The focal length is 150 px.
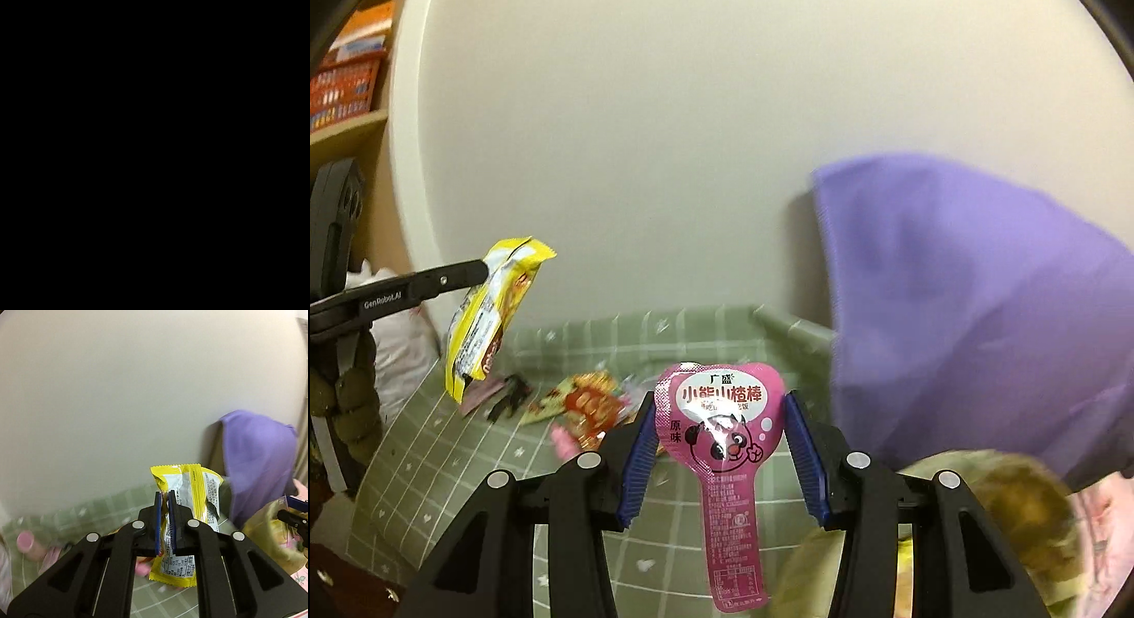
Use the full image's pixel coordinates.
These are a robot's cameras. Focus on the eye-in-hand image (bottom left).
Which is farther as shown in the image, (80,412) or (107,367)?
(80,412)

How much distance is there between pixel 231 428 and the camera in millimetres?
339

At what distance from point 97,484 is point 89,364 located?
0.239 m

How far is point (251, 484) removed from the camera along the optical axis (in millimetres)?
354

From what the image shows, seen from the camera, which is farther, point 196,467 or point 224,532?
point 224,532

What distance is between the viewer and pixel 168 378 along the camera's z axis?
0.245 metres

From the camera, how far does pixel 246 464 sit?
14.24 inches

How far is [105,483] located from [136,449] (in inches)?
4.01

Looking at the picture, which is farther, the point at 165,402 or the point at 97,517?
the point at 97,517

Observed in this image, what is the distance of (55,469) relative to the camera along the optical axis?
0.238m

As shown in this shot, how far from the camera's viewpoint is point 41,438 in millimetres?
196

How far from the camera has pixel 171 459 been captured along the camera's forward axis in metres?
0.364

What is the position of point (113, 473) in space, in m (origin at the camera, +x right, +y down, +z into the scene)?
(-0.088, 0.021, 0.306)

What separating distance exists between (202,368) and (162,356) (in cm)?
10.3

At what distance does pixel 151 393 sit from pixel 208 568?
0.270m

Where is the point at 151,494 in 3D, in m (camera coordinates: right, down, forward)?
(-0.008, 0.071, 0.335)

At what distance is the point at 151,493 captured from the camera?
0.337 meters
